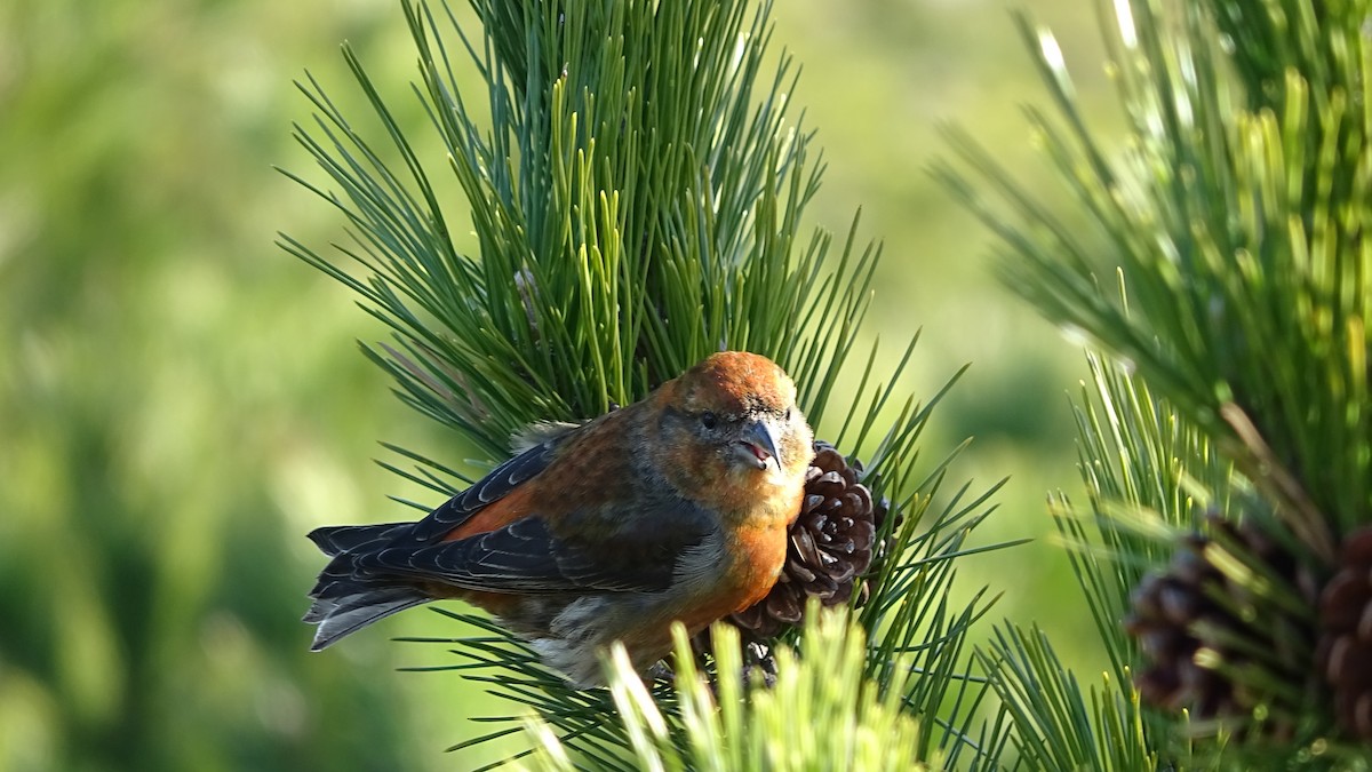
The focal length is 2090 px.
**Checking: how far is the red crossbill bird from my camera right now?**
553 millimetres or so.

**width of the red crossbill bird?**
Approximately 66 millimetres.

